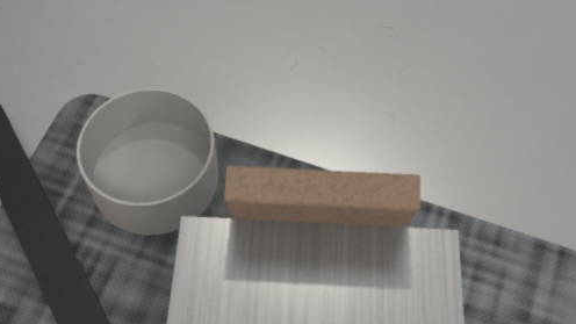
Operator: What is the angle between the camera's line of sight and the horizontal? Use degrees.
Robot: 61°.
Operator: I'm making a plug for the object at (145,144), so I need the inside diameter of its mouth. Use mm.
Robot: 57 mm.
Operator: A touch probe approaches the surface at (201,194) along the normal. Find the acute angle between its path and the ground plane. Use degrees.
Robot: 0°.
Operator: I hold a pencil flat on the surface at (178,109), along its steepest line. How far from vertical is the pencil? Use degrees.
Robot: 0°.
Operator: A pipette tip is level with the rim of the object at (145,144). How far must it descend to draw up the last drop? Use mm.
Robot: 28 mm.
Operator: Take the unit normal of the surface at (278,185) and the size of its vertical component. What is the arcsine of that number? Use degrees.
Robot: 76°.
